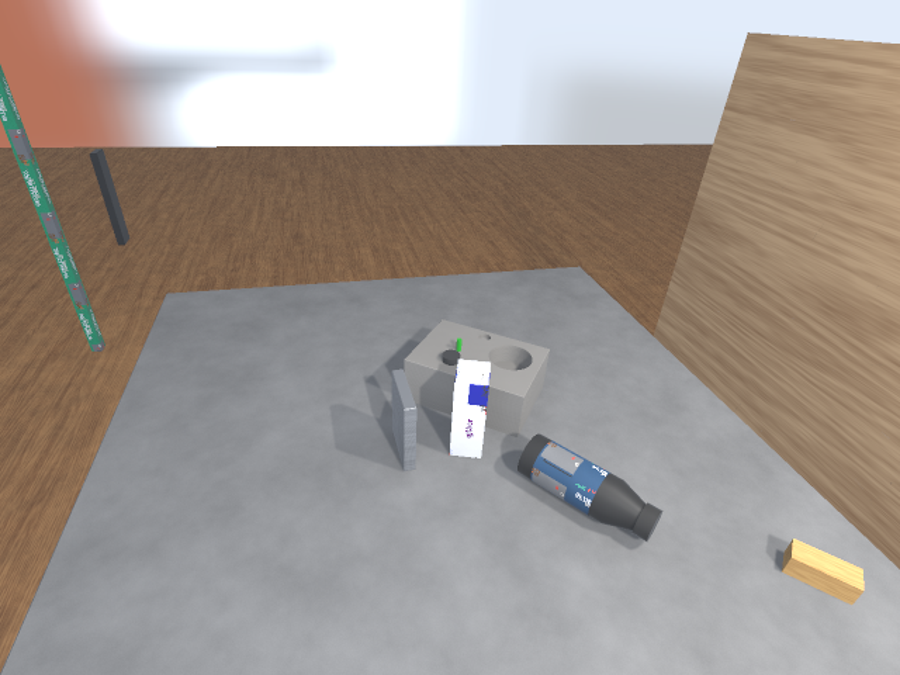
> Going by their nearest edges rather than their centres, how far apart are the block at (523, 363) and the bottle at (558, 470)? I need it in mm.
34
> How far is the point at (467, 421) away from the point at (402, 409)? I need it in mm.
70
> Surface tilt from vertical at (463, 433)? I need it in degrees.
0
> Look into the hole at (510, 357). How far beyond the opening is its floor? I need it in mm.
23
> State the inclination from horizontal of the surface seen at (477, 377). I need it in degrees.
1
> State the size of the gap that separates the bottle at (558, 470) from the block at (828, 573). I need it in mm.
103
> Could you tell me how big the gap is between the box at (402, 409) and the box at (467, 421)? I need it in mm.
38
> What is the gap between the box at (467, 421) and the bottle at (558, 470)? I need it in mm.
43
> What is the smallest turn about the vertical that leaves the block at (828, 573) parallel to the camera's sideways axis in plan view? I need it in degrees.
33
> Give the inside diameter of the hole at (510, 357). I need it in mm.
50
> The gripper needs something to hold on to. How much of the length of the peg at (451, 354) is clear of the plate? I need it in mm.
8
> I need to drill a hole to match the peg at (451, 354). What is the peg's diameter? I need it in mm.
20
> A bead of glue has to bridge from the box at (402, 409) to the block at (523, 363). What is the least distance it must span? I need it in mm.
44
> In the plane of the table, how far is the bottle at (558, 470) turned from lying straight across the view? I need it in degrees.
40
